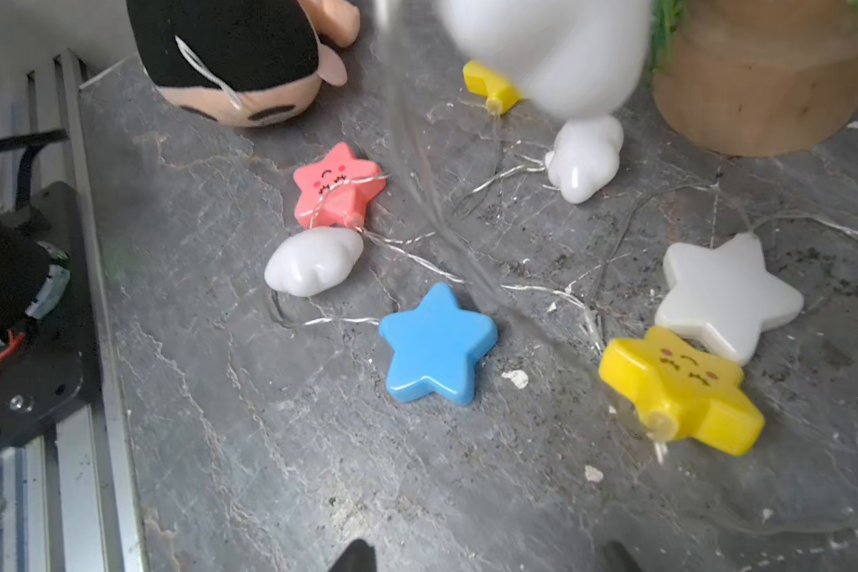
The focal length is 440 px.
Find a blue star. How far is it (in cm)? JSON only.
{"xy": [437, 335], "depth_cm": 20.9}
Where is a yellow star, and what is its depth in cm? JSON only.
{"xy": [680, 384], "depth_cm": 16.2}
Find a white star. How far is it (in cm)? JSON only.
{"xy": [723, 303], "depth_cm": 18.7}
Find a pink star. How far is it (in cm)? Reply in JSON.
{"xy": [342, 181], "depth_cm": 26.4}
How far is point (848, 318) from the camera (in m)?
0.189
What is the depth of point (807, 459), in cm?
17.0
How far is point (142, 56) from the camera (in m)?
0.270
